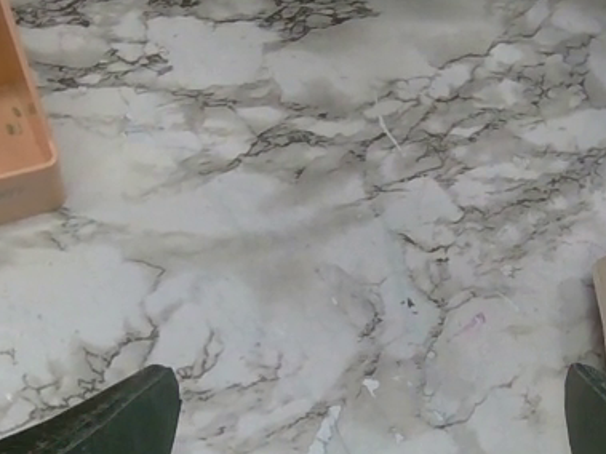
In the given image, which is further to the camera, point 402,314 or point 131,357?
point 402,314

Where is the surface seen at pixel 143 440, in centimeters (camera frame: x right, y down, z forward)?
(-2.9, 4.0, 13.0)

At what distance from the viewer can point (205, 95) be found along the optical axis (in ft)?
1.17

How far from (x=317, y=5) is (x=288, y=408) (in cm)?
22.0

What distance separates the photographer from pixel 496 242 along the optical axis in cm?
36.7

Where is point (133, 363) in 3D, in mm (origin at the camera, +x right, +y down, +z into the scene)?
(-71, 58, 302)

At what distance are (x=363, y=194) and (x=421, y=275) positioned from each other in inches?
2.01

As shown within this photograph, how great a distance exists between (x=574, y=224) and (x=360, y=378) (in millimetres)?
161

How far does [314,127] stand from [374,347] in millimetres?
118

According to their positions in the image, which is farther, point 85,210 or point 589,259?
point 589,259

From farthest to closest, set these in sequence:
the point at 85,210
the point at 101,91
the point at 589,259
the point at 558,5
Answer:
the point at 558,5
the point at 589,259
the point at 101,91
the point at 85,210

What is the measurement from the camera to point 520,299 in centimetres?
35.8

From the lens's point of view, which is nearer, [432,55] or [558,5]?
[432,55]

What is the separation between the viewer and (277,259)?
0.33 metres

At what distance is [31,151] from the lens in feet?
1.06

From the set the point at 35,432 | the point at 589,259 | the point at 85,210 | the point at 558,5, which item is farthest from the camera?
the point at 558,5

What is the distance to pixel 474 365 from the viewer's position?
337 millimetres

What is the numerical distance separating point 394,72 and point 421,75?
0.054 feet

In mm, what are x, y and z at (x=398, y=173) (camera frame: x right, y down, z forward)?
(52, -28, 368)

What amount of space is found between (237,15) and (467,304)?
0.19 metres

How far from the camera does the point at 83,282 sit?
1.018 feet

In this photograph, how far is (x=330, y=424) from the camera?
12.22 inches

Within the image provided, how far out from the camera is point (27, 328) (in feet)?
0.98
